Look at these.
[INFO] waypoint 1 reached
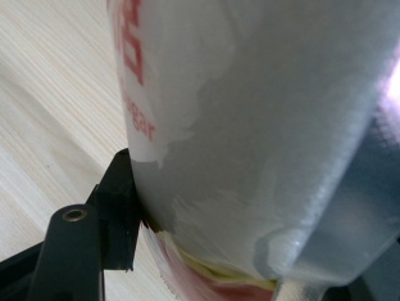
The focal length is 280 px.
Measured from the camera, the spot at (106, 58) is 375 mm away.
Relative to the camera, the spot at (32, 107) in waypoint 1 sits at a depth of 233 mm.
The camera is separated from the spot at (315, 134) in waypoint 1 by 44 mm.
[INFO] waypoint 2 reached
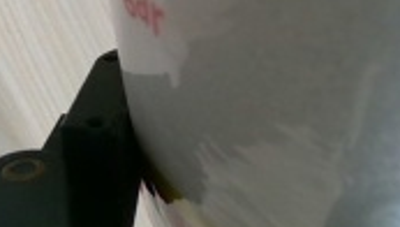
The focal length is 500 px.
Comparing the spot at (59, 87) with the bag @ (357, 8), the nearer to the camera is the bag @ (357, 8).
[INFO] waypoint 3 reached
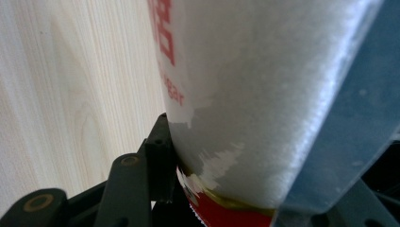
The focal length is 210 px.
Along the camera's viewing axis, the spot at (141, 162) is 71 mm out.
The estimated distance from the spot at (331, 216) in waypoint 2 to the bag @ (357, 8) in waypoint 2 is 28 mm.
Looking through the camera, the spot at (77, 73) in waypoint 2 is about 303 mm away.
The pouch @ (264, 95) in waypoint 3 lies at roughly 44 mm from the camera.
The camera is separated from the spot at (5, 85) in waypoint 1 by 226 mm.
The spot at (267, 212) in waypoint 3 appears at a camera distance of 67 mm.
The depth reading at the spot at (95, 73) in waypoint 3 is 223 mm.
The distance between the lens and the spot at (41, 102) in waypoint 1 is 245 mm.
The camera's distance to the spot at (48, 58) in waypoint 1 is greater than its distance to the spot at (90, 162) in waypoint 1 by 46 mm.
